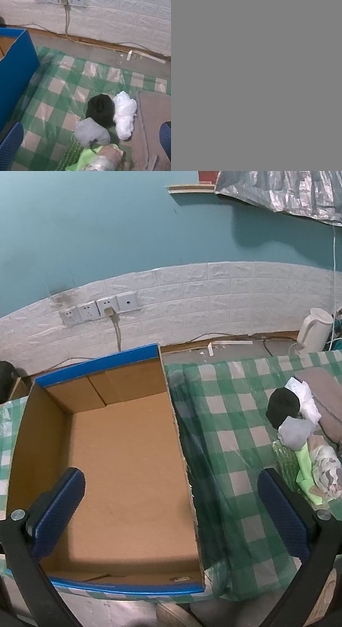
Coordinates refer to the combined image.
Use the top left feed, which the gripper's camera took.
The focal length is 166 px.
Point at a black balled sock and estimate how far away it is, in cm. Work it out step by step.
Location: (100, 109)
Opposite edges: (86, 108), (114, 113)
Apparent size = sqrt((114 - 86)**2 + (113 - 108)**2) = 28 px
Actual size ~ 5.2 cm
Depth = focal length * actual size / apparent size = 166 * 5.2 / 28 = 30.8 cm
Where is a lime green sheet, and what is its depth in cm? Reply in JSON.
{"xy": [75, 168], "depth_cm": 25.6}
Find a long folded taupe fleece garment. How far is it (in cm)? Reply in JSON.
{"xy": [154, 130], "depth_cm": 29.1}
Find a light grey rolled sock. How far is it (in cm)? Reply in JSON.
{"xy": [91, 132], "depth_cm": 26.6}
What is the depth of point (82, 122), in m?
0.28
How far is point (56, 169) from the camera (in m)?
0.27
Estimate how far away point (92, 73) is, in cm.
39.4
